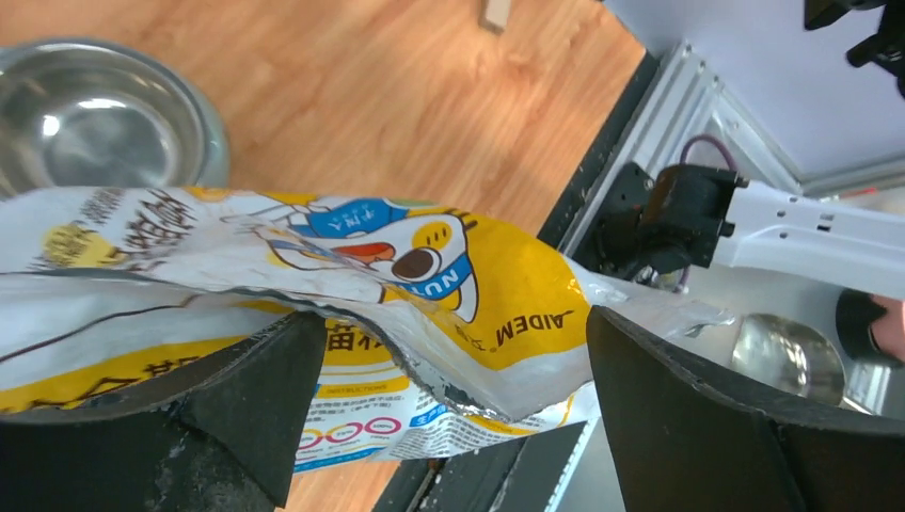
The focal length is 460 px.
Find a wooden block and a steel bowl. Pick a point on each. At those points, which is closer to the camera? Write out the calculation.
Wooden block: pixel (494, 24), depth ≈ 48.3 cm
Steel bowl: pixel (783, 354), depth ≈ 61.2 cm
Comparison: 48.3 < 61.2
Answer: wooden block
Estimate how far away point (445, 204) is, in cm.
44.9
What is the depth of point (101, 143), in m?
0.335
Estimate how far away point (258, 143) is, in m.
0.386
